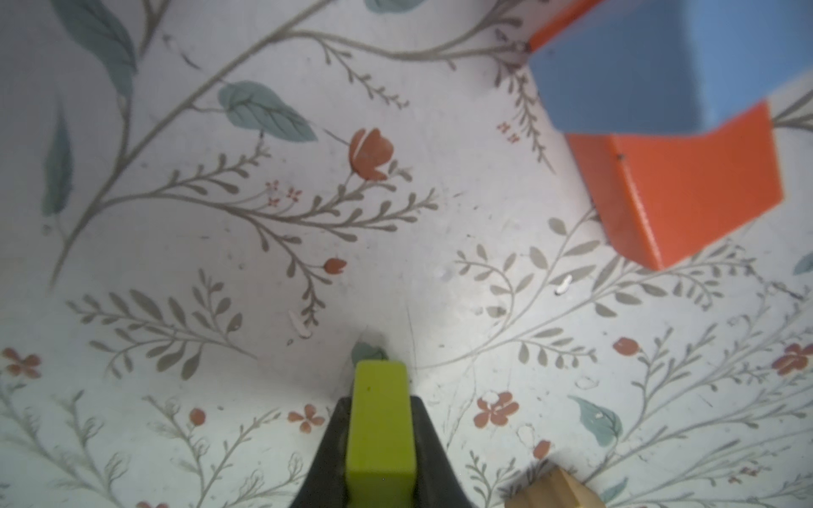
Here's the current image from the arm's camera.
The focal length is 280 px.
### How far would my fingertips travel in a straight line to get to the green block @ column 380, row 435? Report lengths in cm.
Approximately 2.9 cm

